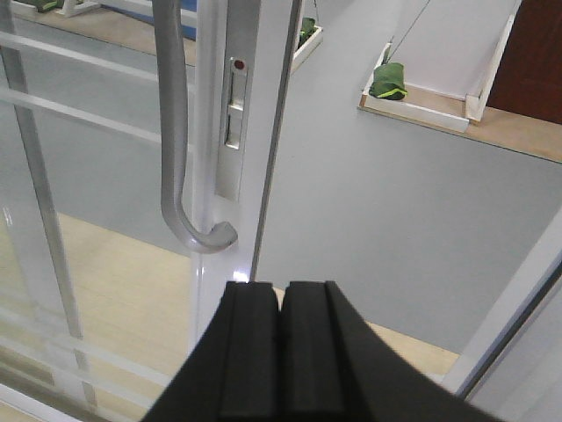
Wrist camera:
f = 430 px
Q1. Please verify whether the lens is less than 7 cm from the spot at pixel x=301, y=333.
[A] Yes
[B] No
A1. [B]

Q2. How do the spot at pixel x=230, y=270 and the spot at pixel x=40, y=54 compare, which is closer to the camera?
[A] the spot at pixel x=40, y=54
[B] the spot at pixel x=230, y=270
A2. [A]

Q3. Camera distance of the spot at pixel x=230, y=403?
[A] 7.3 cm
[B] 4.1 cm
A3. [A]

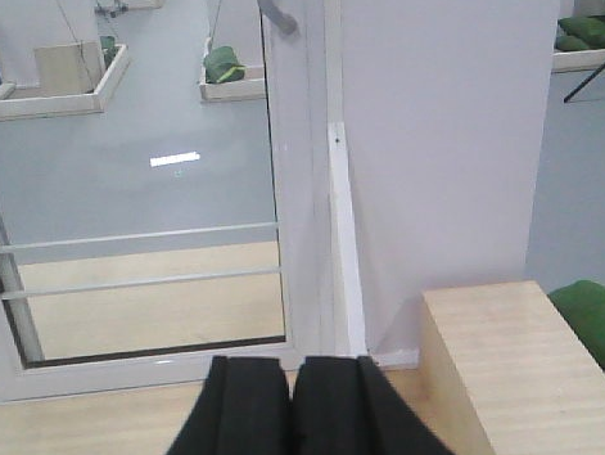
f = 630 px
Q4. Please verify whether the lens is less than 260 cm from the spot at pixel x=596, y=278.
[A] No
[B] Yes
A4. [B]

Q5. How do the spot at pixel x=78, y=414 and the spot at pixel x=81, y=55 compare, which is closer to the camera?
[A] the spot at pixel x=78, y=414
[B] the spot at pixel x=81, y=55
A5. [B]

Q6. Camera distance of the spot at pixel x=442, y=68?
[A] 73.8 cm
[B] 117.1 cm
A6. [B]

